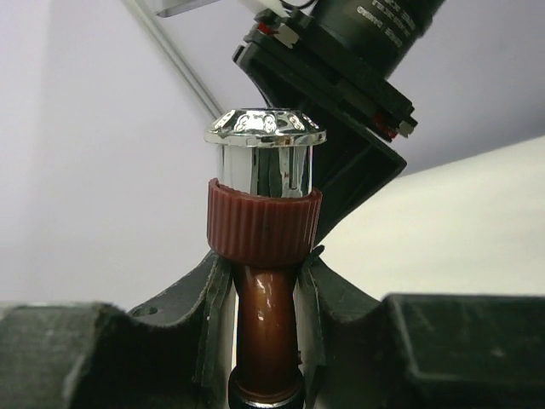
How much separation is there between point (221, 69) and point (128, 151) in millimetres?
317

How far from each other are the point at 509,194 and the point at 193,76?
0.768 m

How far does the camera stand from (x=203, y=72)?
87.7cm

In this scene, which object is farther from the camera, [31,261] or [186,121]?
[186,121]

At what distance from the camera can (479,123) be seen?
0.672m

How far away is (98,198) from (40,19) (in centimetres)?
37.2

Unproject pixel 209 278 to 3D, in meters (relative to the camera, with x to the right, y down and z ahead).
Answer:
(-0.019, 0.021, 0.098)

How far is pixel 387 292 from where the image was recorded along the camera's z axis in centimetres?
50.6

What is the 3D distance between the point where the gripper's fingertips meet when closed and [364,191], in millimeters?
69

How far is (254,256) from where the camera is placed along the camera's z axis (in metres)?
0.102

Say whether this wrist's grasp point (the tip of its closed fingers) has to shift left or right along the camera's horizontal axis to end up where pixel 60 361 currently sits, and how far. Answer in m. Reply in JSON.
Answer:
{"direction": "left", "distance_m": 0.016}

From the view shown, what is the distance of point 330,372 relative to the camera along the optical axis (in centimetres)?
6.7

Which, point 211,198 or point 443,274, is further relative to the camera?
point 443,274

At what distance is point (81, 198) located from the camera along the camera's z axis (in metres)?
0.643

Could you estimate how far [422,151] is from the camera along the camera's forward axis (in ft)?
2.488

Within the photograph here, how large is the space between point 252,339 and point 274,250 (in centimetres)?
2.7

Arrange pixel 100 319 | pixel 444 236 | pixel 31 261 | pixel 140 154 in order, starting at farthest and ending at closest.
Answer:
pixel 140 154
pixel 31 261
pixel 444 236
pixel 100 319

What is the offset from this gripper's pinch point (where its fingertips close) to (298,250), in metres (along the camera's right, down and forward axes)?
(0.011, -0.004, -0.043)

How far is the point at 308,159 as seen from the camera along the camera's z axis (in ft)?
0.341

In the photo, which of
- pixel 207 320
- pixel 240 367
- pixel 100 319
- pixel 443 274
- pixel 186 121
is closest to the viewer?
pixel 100 319

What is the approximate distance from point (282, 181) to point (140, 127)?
759mm

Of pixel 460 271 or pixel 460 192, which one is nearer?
pixel 460 271

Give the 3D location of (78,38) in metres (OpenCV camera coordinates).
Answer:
(-0.414, -0.356, 0.703)

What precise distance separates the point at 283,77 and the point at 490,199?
521 mm

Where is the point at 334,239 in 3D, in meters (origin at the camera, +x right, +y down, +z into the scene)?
(0.127, 0.068, 0.700)

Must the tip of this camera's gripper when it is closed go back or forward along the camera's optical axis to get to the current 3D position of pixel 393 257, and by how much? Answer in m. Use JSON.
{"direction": "forward", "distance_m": 0.406}

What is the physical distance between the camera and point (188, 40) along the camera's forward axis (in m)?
0.835
